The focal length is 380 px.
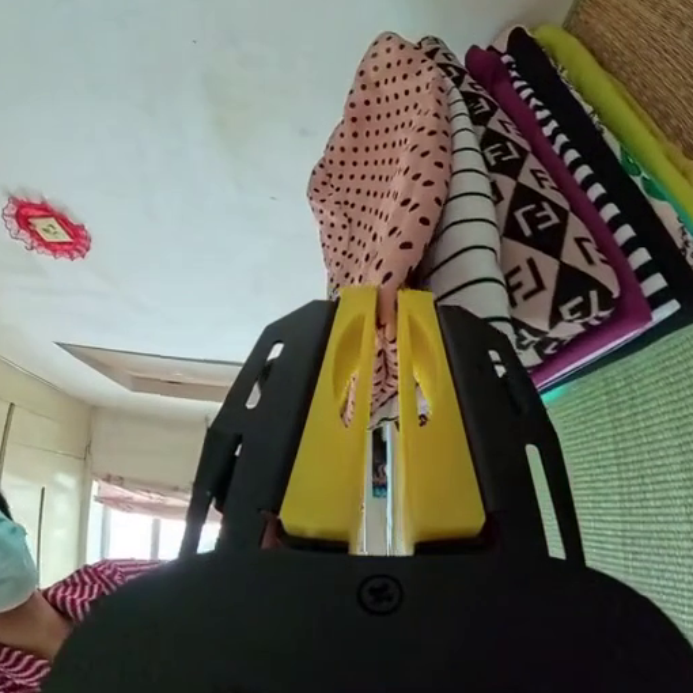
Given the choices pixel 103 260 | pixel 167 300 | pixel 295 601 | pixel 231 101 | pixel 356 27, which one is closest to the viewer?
pixel 295 601

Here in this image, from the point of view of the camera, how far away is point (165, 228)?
713 millimetres

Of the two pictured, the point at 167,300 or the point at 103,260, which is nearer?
the point at 103,260

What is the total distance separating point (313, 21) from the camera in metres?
0.32

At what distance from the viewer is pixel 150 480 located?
3.31m

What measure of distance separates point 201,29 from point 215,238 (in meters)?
0.46

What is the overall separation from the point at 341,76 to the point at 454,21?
0.502 feet

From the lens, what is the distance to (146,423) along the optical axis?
3488 millimetres

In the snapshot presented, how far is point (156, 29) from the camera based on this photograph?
0.32 meters

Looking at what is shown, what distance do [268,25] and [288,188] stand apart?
0.29 meters

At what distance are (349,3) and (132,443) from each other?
13.060ft

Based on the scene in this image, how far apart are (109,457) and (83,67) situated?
387.3 cm

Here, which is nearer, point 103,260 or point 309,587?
point 309,587

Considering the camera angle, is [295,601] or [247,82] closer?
[295,601]

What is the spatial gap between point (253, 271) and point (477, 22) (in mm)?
701

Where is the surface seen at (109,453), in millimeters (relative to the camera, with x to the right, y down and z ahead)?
(-2350, 1095, 3336)

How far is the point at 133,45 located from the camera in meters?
0.34

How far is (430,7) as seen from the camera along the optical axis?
0.30 meters

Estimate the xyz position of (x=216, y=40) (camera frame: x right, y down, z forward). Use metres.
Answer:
(-0.161, -0.351, 0.341)

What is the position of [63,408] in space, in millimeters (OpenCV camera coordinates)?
(-2477, 593, 2821)

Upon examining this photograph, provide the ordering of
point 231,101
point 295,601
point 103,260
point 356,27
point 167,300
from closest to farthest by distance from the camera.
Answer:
1. point 295,601
2. point 356,27
3. point 231,101
4. point 103,260
5. point 167,300

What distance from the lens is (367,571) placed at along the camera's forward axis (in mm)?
52

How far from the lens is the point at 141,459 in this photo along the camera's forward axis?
3360 mm
